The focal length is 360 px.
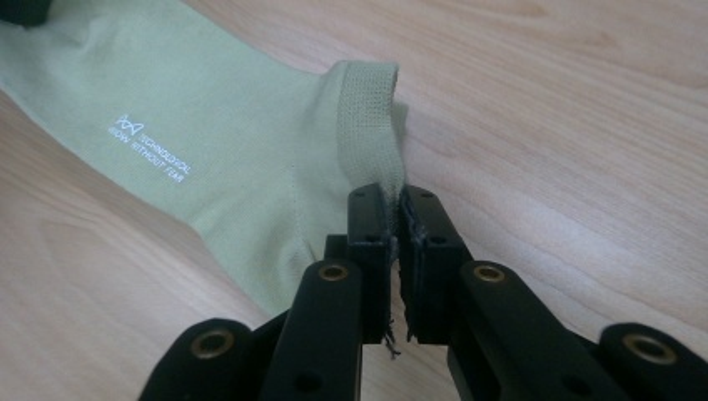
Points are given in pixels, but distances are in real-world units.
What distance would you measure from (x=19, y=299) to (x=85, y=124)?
0.08m

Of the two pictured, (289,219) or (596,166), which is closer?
(289,219)

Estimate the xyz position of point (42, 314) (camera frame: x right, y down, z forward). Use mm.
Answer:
(-135, 50, 156)

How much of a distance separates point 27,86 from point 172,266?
10.3 cm

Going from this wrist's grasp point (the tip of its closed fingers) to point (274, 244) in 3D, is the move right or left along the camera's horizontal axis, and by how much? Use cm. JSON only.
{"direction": "left", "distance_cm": 3.6}

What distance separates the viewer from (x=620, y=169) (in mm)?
162

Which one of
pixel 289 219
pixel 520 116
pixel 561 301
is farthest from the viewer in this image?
pixel 520 116

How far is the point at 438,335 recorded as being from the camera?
78 millimetres

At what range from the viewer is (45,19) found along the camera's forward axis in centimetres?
16.5

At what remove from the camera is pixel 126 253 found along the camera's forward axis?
0.16m

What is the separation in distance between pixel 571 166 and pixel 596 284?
5.2cm

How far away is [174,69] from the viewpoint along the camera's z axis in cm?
16.1

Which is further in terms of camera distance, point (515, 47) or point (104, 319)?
point (515, 47)

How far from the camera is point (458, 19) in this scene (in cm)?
18.7

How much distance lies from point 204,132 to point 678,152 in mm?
208

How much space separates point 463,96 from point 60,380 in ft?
0.71

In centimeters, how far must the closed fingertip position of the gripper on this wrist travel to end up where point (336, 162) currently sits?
2.5

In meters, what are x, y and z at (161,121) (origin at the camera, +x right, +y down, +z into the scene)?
(-0.080, -0.033, 0.150)

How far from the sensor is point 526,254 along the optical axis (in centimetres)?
15.4

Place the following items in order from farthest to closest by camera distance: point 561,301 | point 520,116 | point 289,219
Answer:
point 520,116 → point 561,301 → point 289,219

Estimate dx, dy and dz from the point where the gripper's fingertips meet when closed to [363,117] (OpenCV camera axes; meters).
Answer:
(-0.006, -0.032, 0.002)

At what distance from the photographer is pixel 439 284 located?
7.6 centimetres

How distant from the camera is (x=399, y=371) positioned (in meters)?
0.14

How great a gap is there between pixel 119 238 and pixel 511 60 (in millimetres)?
206

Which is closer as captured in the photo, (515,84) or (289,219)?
(289,219)

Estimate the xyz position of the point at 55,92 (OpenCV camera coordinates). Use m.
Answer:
(-0.129, -0.047, 0.157)

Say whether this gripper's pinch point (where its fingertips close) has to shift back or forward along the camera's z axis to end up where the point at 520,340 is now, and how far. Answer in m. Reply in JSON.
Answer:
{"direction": "back", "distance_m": 0.059}
